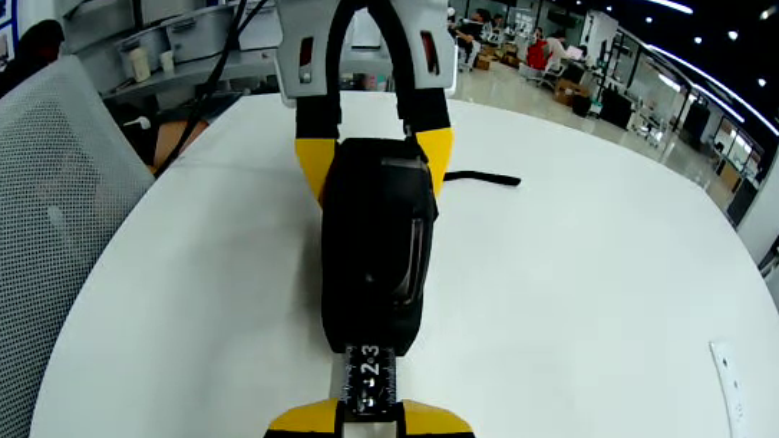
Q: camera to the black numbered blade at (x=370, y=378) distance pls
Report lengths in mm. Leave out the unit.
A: 122
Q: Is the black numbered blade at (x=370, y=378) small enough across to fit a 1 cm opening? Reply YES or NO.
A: NO
